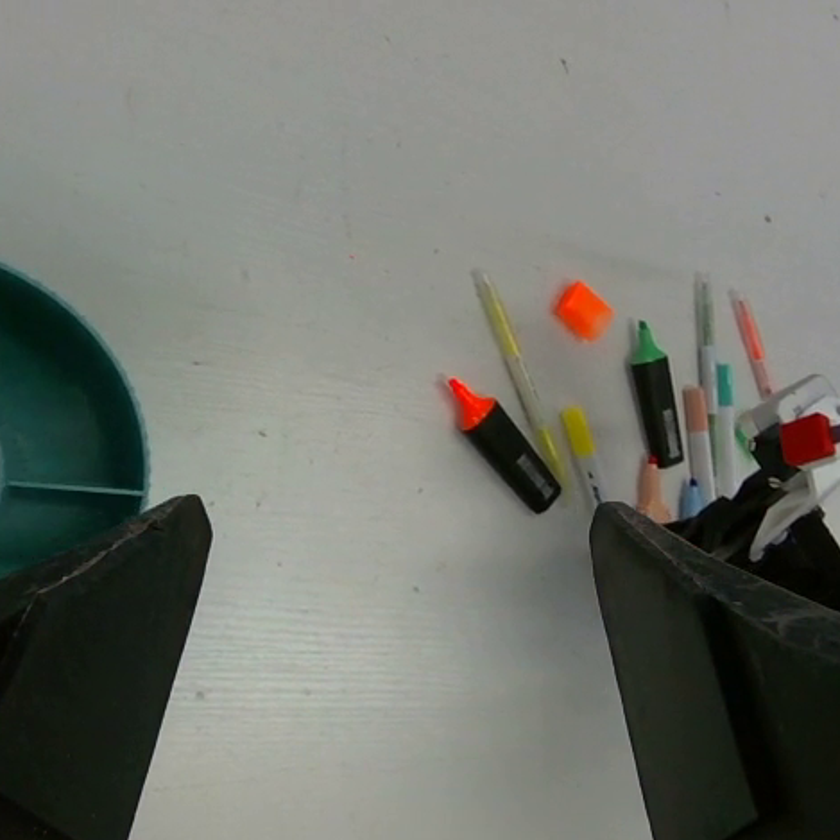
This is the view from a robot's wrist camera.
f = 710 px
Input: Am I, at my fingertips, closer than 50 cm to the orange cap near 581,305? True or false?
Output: True
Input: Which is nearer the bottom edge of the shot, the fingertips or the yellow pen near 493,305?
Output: The fingertips
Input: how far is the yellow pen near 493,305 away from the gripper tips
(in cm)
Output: Around 29.0 cm
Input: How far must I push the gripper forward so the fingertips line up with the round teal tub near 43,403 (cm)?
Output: Around 10.3 cm
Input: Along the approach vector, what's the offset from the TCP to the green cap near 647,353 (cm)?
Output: Around 25.6 cm
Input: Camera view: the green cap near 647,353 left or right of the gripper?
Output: Right
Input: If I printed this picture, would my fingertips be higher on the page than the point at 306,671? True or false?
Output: True
